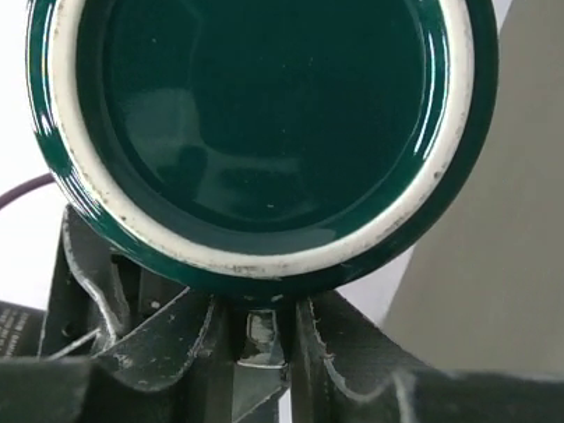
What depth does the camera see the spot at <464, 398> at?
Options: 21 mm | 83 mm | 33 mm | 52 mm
33 mm
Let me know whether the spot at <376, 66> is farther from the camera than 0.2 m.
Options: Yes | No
No
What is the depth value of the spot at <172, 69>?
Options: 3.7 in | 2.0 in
3.7 in
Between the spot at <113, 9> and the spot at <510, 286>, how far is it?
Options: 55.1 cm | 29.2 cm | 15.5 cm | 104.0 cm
55.1 cm
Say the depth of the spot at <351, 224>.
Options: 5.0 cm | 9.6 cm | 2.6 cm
9.6 cm
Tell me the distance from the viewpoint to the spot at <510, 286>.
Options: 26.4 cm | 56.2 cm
56.2 cm
